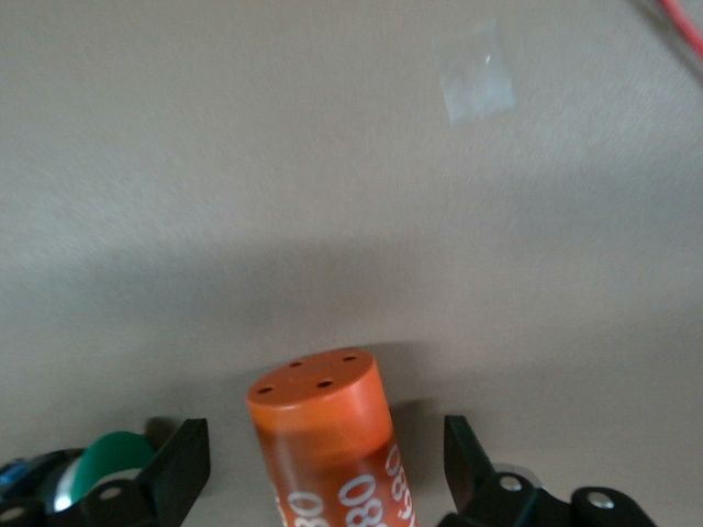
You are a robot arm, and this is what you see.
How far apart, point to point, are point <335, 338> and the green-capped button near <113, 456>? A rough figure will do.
9 centimeters
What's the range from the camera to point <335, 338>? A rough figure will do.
17 centimeters
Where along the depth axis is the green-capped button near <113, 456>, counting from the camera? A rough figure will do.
16 centimeters
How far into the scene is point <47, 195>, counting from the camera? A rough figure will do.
17 centimeters
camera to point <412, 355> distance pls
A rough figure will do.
16 centimeters
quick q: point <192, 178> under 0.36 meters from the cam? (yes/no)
yes
